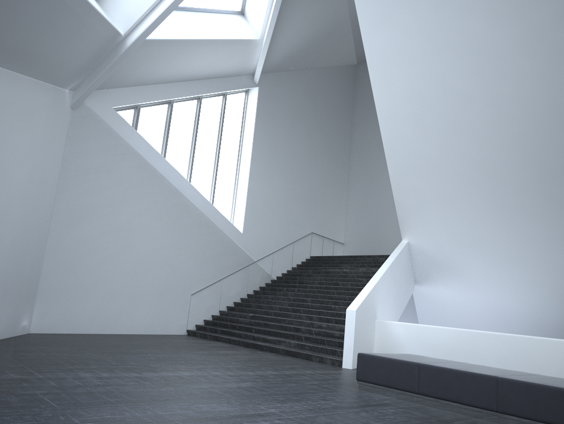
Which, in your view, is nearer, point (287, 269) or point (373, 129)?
point (287, 269)

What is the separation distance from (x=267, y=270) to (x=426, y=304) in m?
6.22

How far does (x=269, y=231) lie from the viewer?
19948mm

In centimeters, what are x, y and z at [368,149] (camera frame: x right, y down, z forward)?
(448, -325, 2563)

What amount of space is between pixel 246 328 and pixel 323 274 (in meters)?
4.93

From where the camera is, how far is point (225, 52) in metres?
15.9

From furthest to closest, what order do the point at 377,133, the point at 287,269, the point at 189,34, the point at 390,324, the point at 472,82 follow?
the point at 377,133, the point at 287,269, the point at 189,34, the point at 390,324, the point at 472,82

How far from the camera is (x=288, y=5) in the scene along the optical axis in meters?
15.4

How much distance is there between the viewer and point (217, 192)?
18.2 meters

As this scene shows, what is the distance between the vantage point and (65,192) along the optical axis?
40.6 ft

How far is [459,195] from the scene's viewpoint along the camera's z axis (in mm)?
13264

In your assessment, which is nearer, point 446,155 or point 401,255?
point 446,155

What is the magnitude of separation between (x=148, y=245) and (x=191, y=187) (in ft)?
8.41

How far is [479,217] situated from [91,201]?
408 inches

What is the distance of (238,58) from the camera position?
1693 centimetres

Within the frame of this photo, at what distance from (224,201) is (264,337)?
656 cm

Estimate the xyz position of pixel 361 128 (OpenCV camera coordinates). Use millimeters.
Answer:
(4210, -4433, 26299)

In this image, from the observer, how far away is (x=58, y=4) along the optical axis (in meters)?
8.10

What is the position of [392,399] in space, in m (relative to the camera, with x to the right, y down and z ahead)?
(1.64, 2.77, 7.32)

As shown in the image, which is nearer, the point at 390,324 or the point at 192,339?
the point at 390,324

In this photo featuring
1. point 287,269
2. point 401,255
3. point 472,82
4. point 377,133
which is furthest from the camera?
point 377,133

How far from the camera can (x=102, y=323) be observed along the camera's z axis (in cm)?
1320

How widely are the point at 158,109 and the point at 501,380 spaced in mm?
12936
